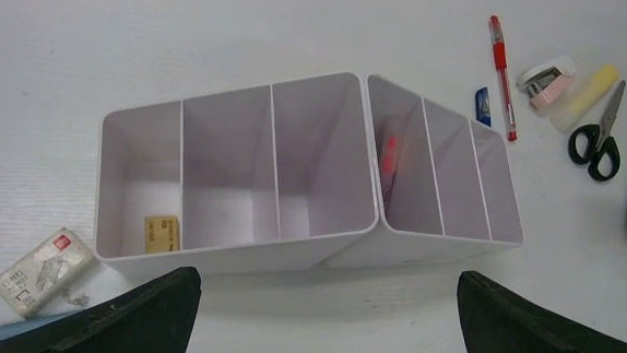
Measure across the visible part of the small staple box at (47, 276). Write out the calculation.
True size: about 3.2 cm
Endpoints: (27, 253), (60, 291)
Size in pixels = sqrt((60 - 27)^2 + (291 - 253)^2) = 50 px
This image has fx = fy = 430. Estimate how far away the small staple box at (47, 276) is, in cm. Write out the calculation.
Depth = focal length * true size / size in pixels = 430 * 3.2 / 50 = 27.5 cm
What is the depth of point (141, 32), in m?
0.349
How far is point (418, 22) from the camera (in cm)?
44.0
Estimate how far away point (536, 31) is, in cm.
48.9
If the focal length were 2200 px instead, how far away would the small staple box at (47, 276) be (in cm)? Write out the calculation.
Depth = focal length * true size / size in pixels = 2200 * 3.2 / 50 = 140.8 cm
